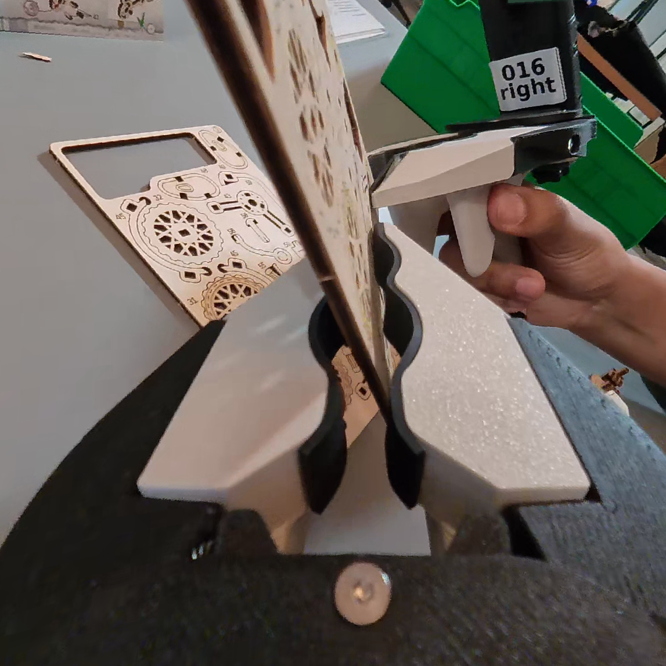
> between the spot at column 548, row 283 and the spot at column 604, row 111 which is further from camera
The spot at column 604, row 111.
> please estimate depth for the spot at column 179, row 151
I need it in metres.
0.223 meters.
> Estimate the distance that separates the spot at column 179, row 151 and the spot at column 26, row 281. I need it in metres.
0.100 meters.
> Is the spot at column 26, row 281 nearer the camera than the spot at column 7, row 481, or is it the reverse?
The spot at column 7, row 481.
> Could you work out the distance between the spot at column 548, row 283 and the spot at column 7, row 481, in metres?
0.256 meters.
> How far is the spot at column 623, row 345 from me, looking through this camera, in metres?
0.303 meters.
